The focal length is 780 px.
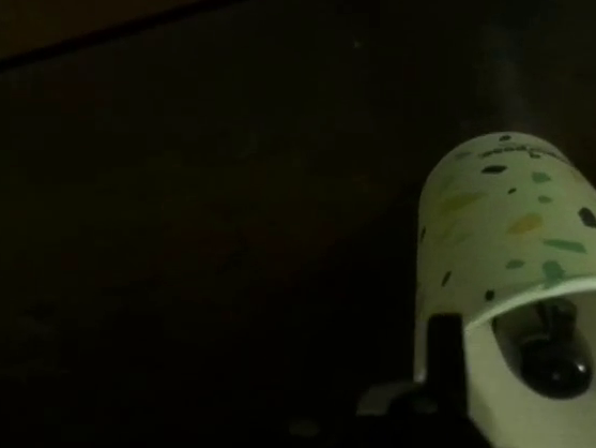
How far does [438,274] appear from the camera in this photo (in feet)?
0.67

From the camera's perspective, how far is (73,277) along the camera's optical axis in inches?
11.74

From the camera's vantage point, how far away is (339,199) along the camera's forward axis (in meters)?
0.28

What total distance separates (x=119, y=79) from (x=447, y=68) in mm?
103

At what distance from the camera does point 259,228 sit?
285mm

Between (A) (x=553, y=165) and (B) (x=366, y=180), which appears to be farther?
(B) (x=366, y=180)

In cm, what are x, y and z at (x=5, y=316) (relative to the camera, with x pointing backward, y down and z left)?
(-30.8, 3.4, 10.4)

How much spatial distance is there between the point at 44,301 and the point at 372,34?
15.4cm

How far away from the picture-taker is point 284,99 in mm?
261

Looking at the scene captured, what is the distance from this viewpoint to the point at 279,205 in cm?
28.0

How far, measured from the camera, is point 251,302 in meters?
0.30

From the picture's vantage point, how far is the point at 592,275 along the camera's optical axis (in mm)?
165

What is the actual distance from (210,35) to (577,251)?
134 mm

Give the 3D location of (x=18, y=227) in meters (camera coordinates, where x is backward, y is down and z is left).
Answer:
(-0.289, 0.002, 0.093)

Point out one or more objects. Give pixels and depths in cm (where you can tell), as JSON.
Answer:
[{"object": "cup", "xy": [539, 235], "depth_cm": 18.7}, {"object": "marker", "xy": [558, 369]}]

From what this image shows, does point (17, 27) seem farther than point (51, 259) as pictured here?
No

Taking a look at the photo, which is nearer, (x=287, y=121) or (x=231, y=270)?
(x=287, y=121)
